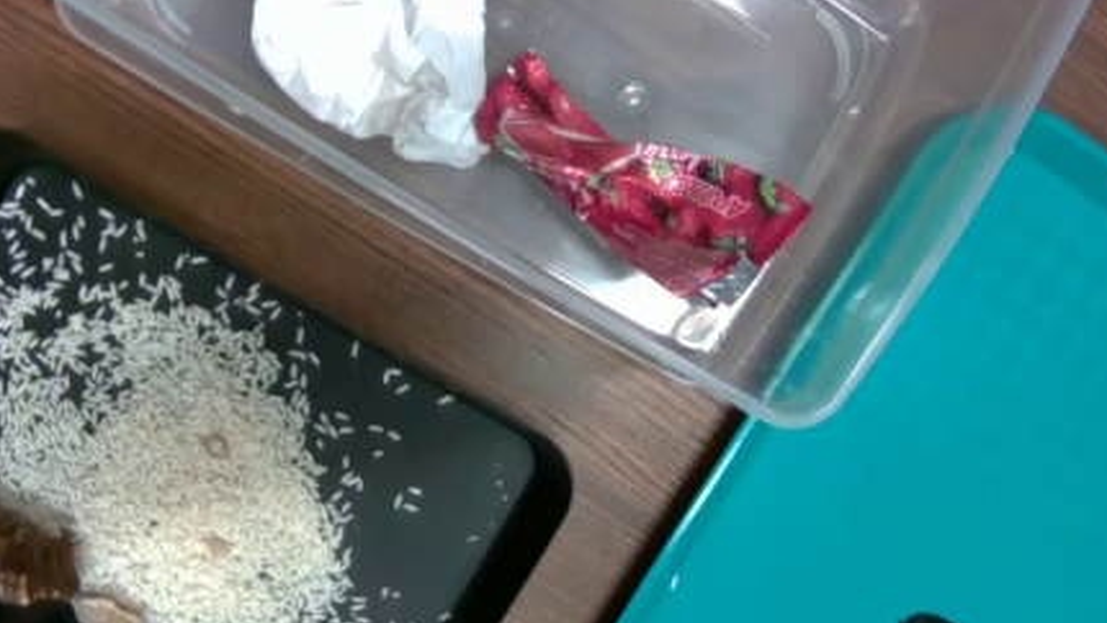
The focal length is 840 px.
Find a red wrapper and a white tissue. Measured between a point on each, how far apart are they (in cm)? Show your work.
Red wrapper: pixel (688, 212), depth ≈ 31.3 cm
White tissue: pixel (369, 14), depth ≈ 30.3 cm
Difference across the image ≈ 13.7 cm
Depth difference = 31.3 - 30.3 = 1.0 cm
Distance = √(difference across the image² + depth difference²) = √(13.7² + 1.0²) = 13.7 cm
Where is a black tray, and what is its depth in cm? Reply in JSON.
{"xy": [454, 554], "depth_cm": 36.5}
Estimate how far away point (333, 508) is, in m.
0.359
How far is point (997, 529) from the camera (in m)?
0.380
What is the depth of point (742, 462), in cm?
36.8
